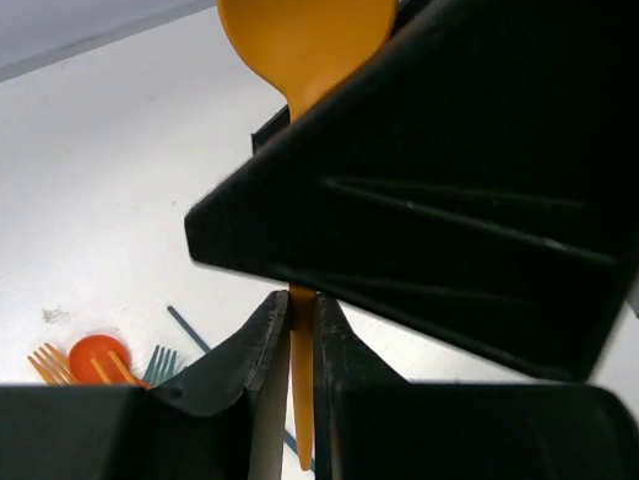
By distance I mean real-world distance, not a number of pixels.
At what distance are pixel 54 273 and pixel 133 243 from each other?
2.67 inches

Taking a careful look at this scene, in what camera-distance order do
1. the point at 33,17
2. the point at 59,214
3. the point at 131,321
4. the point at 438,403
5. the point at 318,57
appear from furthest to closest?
the point at 33,17
the point at 59,214
the point at 131,321
the point at 318,57
the point at 438,403

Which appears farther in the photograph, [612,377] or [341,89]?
[612,377]

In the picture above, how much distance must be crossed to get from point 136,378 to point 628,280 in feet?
1.221

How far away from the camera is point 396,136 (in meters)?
0.077

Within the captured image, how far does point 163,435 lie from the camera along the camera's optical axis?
0.044m

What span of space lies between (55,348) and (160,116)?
247 millimetres

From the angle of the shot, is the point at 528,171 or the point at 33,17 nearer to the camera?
the point at 528,171

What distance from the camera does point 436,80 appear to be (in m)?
0.071

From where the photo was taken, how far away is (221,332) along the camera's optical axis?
40.3cm

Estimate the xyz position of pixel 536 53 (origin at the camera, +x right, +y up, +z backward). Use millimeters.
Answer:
(29, 25, -65)

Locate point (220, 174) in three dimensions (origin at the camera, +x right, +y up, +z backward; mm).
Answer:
(-97, 64, -472)

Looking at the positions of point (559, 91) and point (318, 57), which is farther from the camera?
point (318, 57)

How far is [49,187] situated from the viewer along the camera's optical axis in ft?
1.442

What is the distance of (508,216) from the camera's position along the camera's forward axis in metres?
0.078

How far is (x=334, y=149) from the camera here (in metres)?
0.081

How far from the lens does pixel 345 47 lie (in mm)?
112

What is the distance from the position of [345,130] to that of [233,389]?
0.046 metres

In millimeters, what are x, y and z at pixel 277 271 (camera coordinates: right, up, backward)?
(-8, -6, -96)

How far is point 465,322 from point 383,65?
0.046 meters

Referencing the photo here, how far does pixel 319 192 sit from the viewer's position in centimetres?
8.5

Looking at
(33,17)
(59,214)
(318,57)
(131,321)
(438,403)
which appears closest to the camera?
(438,403)
